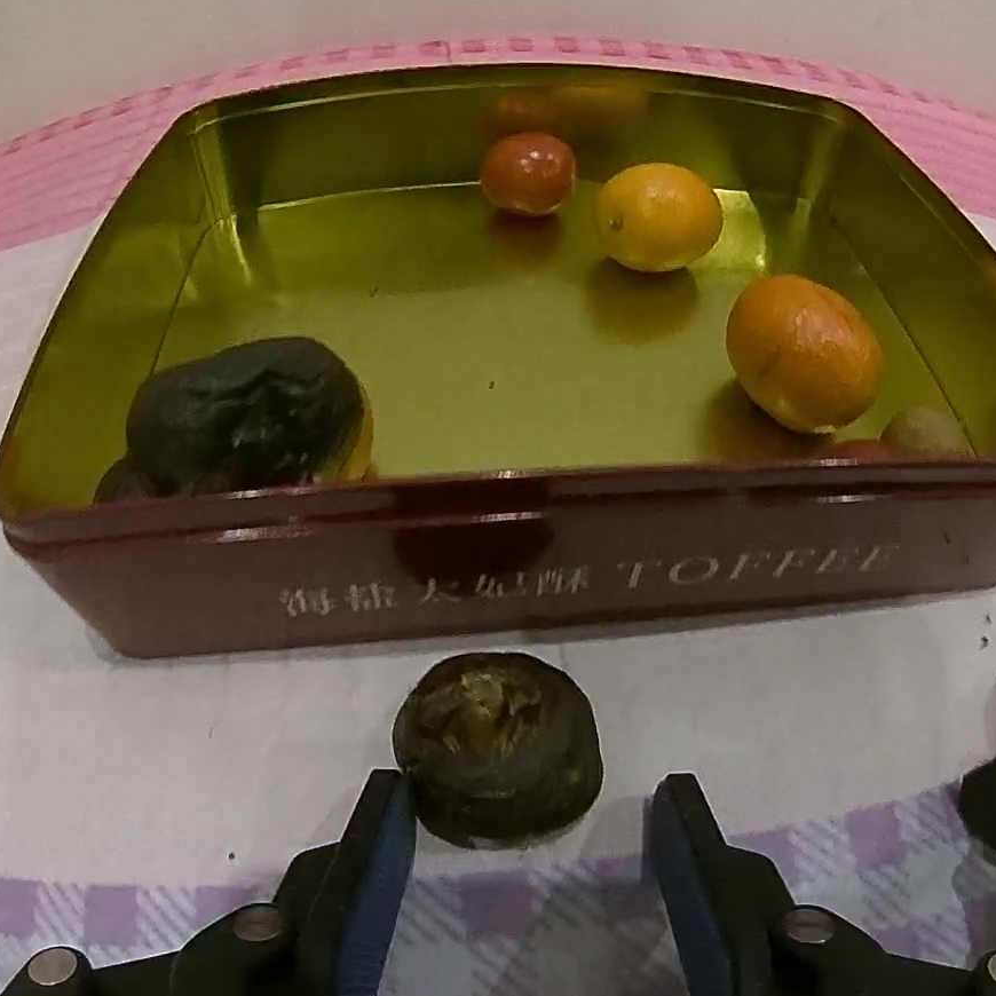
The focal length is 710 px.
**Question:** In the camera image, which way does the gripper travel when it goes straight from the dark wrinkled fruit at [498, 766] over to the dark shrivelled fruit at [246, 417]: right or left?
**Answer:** left

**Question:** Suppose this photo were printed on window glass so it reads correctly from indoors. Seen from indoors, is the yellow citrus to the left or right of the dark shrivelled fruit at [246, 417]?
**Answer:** right

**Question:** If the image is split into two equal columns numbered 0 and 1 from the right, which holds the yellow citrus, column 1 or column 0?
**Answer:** column 0

